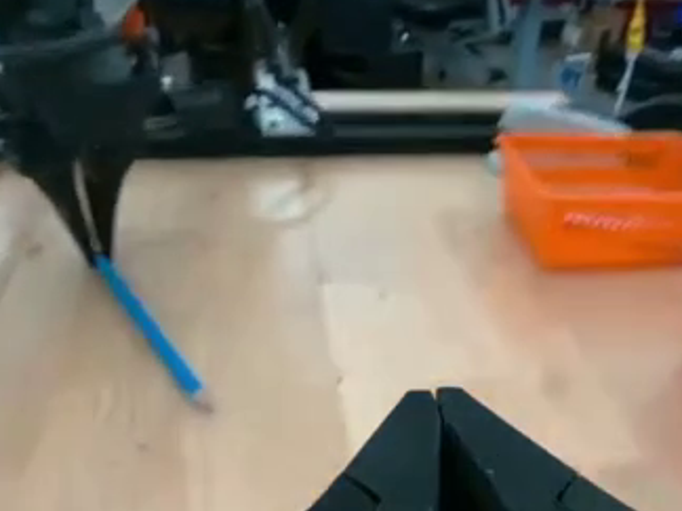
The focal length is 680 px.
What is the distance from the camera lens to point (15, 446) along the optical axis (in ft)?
0.989

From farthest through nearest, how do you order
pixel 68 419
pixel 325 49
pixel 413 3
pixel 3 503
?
pixel 413 3
pixel 325 49
pixel 68 419
pixel 3 503

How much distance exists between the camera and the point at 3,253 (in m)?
0.447

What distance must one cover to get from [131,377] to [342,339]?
11.2 centimetres

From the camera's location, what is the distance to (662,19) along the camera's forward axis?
3.264 meters

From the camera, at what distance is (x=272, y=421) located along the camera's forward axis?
0.320m

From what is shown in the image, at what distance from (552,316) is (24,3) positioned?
12.93 inches

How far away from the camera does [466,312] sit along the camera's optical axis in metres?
0.404

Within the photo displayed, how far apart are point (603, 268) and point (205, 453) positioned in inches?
11.53

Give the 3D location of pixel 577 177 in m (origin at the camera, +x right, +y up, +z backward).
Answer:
(0.185, 0.060, -0.528)

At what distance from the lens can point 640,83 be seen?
10.610ft

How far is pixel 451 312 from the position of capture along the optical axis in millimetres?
404

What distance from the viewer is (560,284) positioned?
17.06 inches

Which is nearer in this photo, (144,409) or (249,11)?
(144,409)

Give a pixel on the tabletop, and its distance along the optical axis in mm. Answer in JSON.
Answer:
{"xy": [257, 339], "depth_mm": 376}

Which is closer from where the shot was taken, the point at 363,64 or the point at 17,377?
the point at 17,377

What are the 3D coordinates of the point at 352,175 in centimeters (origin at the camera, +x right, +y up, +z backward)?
(1.0, 6.6, -57.3)

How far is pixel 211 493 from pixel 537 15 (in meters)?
2.565
